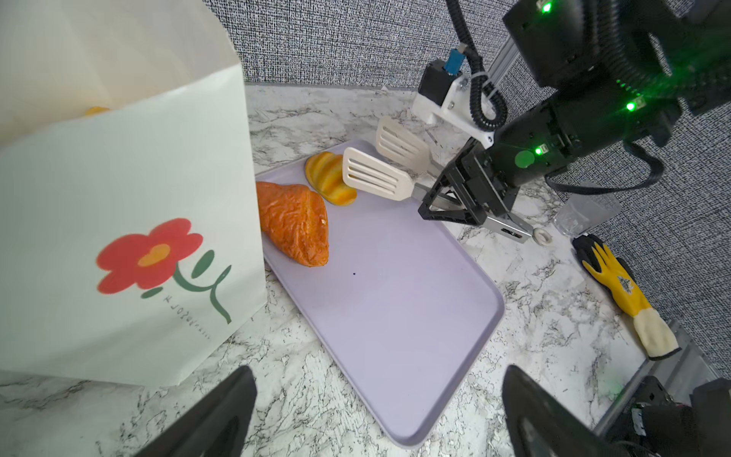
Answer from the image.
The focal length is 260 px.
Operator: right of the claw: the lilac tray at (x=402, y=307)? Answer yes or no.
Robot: yes
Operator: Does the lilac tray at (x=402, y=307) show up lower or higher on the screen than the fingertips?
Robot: higher
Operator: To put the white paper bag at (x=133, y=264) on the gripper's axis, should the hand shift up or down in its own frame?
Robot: up
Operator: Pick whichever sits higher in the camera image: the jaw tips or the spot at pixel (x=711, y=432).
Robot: the jaw tips
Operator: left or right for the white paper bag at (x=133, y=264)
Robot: left
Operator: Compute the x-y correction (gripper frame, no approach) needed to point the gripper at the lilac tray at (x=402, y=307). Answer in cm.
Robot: right: 4.0, down: 15.9
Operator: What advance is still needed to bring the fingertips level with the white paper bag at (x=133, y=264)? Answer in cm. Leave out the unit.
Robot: 2.9
